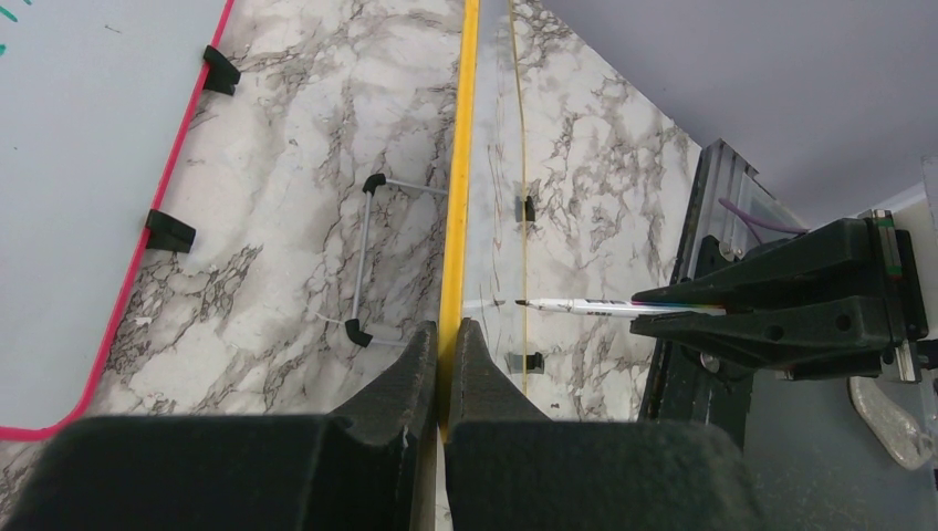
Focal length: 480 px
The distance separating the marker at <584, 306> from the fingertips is 169 mm.
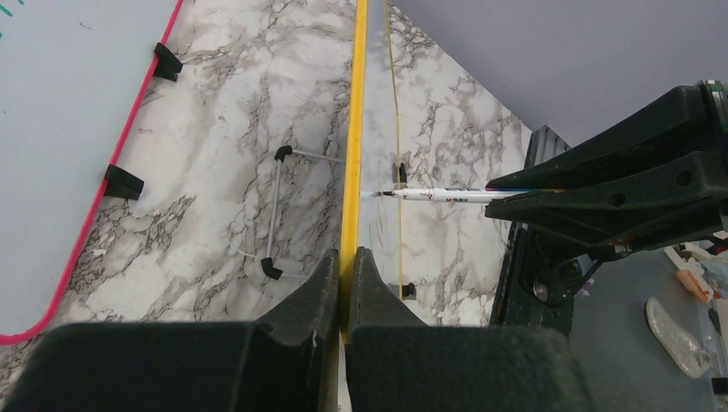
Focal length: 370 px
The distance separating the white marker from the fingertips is 127 mm.
